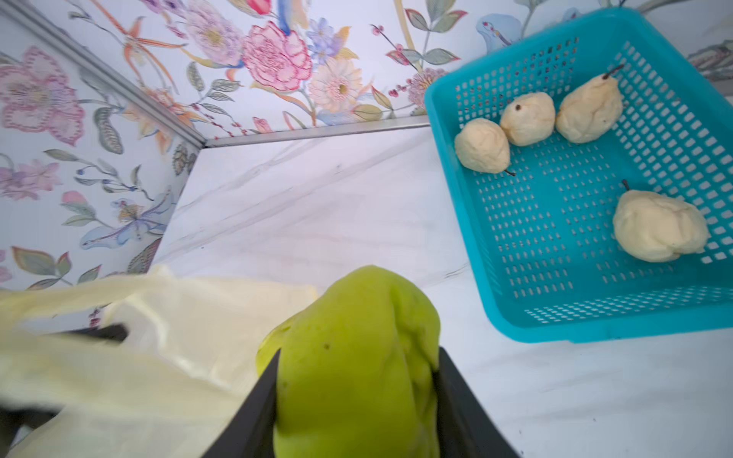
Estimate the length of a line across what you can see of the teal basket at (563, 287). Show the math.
True size: about 36.1 cm
Edges: (556, 26), (644, 335)
Apparent size = sqrt((644 - 556)^2 + (335 - 26)^2) = 321 px
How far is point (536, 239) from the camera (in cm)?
35.7
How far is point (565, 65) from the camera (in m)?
0.374
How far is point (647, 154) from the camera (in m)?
0.319
